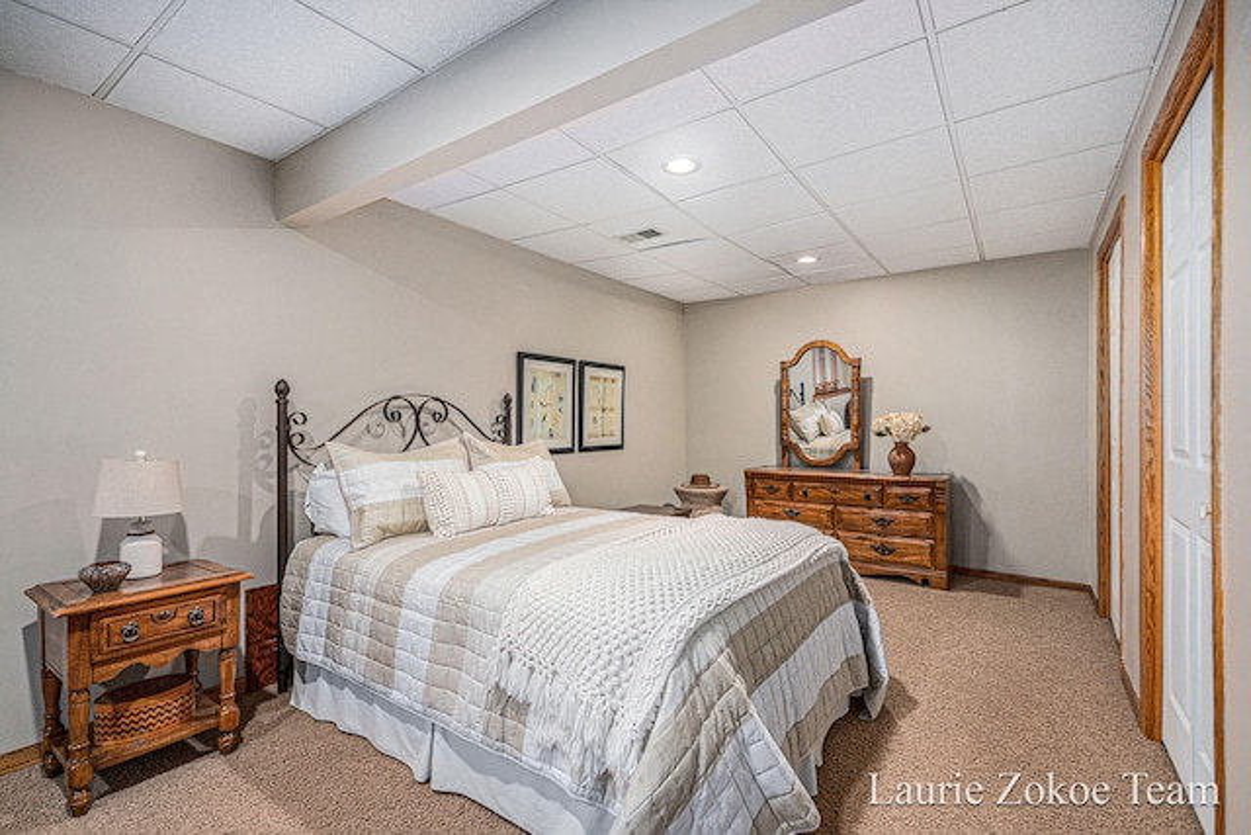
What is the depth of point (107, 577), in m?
2.148
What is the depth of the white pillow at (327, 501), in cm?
286.7
